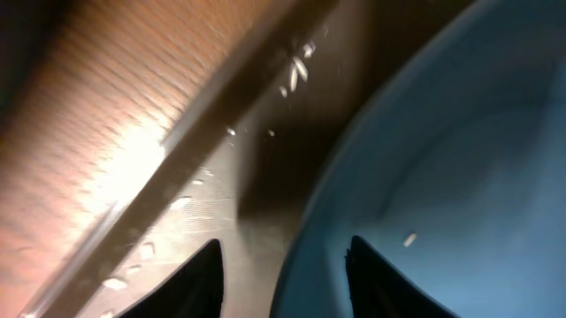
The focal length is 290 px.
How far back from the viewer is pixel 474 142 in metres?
0.105

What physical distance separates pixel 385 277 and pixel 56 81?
111mm

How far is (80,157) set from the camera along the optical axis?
97 millimetres

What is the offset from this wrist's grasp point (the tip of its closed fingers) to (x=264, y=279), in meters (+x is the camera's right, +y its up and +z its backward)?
(-0.006, -0.014, -0.020)

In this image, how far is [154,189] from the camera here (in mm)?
101

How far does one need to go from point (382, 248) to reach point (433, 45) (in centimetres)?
7.6

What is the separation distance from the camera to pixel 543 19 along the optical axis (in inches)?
3.70

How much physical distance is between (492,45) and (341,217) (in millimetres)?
78

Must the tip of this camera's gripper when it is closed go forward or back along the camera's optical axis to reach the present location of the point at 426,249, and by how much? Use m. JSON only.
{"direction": "forward", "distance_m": 0.020}

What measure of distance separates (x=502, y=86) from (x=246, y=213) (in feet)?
0.334

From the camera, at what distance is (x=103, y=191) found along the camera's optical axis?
0.100m

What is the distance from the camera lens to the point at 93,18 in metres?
0.086

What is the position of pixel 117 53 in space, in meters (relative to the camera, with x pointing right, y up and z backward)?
(-0.051, 0.033, -0.089)

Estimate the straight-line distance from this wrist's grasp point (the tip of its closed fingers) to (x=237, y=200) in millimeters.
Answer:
26

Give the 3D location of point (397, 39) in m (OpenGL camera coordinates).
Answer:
(0.038, 0.039, -0.093)

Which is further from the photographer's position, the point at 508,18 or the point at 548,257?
the point at 548,257

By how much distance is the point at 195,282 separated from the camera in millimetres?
67

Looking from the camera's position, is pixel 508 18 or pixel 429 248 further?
pixel 429 248

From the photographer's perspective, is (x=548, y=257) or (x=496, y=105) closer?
(x=496, y=105)

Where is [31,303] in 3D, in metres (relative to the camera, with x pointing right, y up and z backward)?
(-0.096, -0.056, -0.110)

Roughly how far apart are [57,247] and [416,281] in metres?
0.140

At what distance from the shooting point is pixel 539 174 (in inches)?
4.35

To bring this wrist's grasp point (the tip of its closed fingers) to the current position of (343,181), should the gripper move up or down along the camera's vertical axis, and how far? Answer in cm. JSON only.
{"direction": "up", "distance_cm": 2.6}

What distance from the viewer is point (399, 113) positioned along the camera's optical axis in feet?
0.325

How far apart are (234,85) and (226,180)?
0.033m
